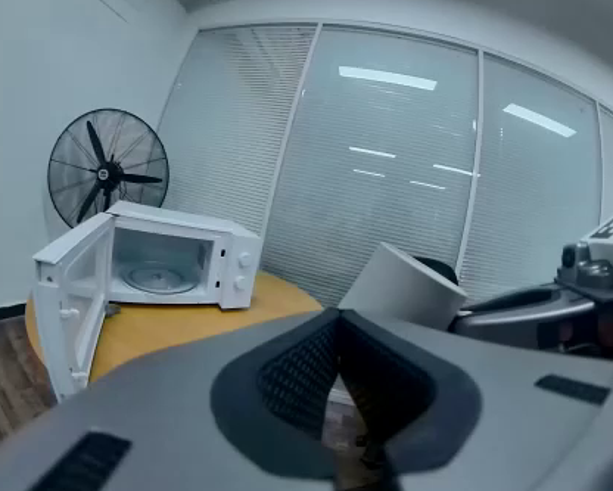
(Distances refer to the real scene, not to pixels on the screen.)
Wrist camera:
The distance separating the point at (x=495, y=244) and the point at (x=386, y=59) is roughly 1.280 meters.
A straight line from the point at (x=497, y=143) to the point at (x=460, y=280) would be 0.823 meters long.
In the depth comparison of the point at (x=497, y=143) and the point at (x=251, y=70), the closer one is the point at (x=497, y=143).
The point at (x=386, y=59) has a depth from the camera of 0.996 meters.
Out of the point at (x=217, y=58) and the point at (x=495, y=244), the one further from the camera is the point at (x=217, y=58).
From the look of it, the point at (x=538, y=258) is 0.911 meters from the camera.
The camera's distance to the point at (x=460, y=280) comes out to 1.053 meters.
From the point at (x=217, y=58) to the point at (x=538, y=258) it is 2.582 meters.
